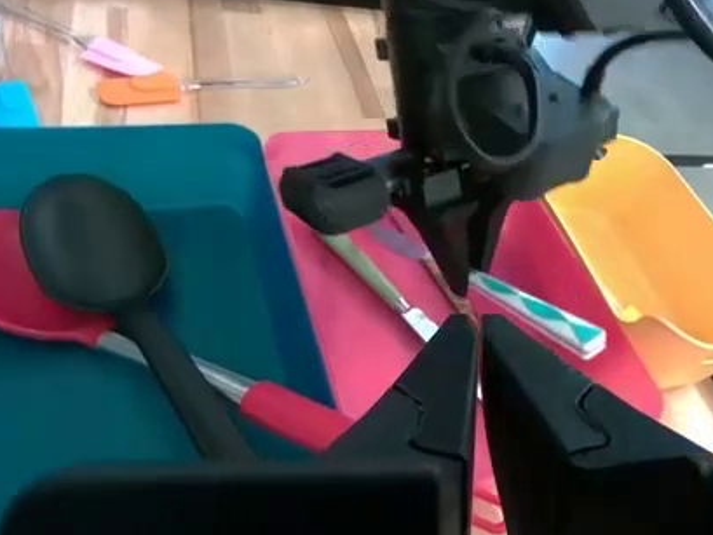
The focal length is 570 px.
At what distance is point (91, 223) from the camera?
1.119 feet

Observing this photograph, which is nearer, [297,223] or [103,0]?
[297,223]

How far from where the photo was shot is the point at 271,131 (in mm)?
483

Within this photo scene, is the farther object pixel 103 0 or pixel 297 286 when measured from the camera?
pixel 103 0

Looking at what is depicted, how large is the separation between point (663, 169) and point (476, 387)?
447 mm

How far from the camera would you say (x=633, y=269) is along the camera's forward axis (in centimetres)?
45.8

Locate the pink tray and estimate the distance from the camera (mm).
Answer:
[335, 307], 388 mm

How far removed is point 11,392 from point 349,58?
1.356 ft

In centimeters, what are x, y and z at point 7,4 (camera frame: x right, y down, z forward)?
(-29.7, -22.7, 51.9)

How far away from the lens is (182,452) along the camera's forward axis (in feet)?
1.030

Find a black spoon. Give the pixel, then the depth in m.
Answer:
(93, 243), 0.337 m

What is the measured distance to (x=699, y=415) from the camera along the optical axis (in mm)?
384

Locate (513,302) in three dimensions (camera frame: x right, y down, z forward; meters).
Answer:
(0.084, 0.019, 0.296)

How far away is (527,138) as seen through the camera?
233mm

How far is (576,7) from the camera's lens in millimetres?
186

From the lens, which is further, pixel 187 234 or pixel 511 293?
pixel 187 234

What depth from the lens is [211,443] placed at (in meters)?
0.267

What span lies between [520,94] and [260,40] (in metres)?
0.390

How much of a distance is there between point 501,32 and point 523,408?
0.708 feet
